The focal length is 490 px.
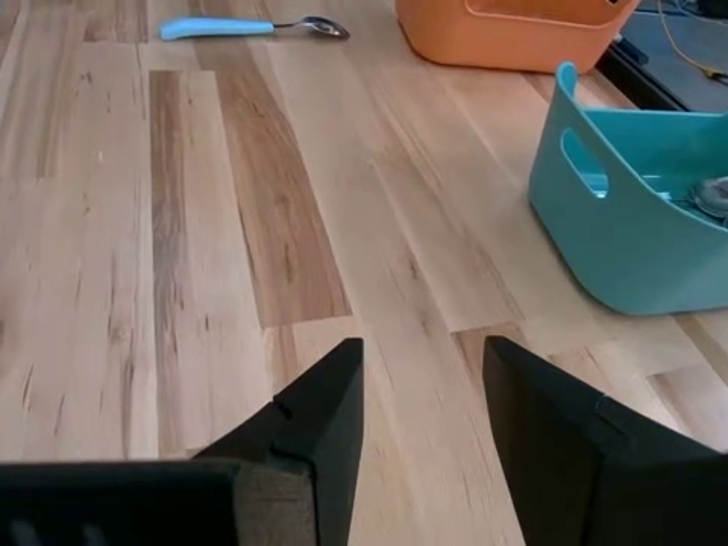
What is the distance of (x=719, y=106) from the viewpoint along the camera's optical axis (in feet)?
8.216

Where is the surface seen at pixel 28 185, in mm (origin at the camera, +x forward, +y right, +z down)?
(261, -175, -46)

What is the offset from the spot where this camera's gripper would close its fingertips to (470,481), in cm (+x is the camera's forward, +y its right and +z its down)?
(8.5, 2.8, 6.4)

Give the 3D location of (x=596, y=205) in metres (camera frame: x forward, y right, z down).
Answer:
(0.240, 0.116, -0.033)

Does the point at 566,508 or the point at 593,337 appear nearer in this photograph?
the point at 566,508

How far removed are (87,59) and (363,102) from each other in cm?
19.4

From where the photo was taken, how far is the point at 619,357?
0.245 m

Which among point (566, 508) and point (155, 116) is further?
point (155, 116)

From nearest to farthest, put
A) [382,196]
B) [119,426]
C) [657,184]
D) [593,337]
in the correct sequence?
[119,426] < [593,337] < [382,196] < [657,184]

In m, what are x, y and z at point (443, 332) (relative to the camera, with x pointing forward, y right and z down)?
(0.239, 0.039, 0.029)

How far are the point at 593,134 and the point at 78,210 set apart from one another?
0.260 m

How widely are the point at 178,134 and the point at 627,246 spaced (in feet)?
0.864

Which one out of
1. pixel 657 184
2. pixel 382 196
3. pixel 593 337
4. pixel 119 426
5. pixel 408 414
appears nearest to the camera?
pixel 119 426

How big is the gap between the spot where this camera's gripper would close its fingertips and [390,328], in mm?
128

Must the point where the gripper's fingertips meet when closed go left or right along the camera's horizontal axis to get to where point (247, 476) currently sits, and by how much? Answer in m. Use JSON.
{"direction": "left", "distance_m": 0.023}

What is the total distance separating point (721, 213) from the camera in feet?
1.076

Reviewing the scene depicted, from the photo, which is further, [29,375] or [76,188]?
[76,188]

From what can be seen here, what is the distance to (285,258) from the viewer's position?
0.255 metres

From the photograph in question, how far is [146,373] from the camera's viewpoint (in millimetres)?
203

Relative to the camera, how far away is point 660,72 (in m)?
2.673

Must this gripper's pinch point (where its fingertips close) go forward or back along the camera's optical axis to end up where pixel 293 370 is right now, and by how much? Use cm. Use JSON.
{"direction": "forward", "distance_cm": 10.6}

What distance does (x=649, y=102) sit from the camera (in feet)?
1.401

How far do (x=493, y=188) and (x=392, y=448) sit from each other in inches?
7.53

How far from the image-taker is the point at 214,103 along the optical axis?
33.4cm

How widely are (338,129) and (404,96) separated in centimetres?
7.6

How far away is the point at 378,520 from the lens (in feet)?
0.587

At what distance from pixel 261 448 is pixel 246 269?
0.193 m
